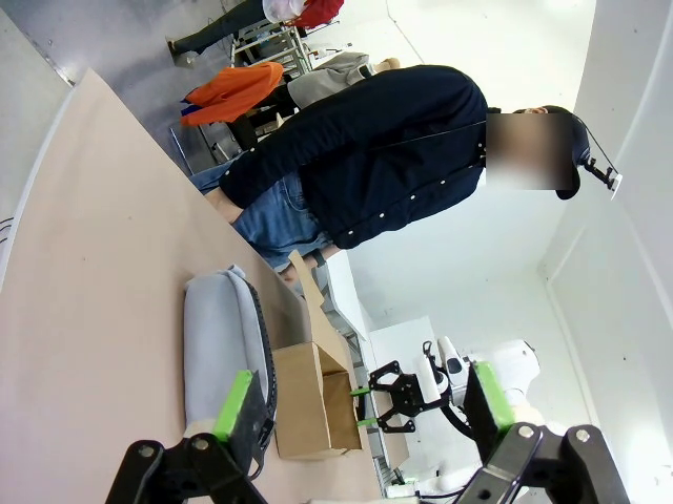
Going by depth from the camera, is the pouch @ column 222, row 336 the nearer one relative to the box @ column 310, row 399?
yes
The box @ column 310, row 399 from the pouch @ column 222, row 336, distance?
approximately 0.23 meters
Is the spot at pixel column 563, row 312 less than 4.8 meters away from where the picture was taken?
yes
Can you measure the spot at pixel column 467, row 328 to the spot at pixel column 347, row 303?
approximately 2.25 meters
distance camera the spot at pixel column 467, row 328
approximately 3.44 meters
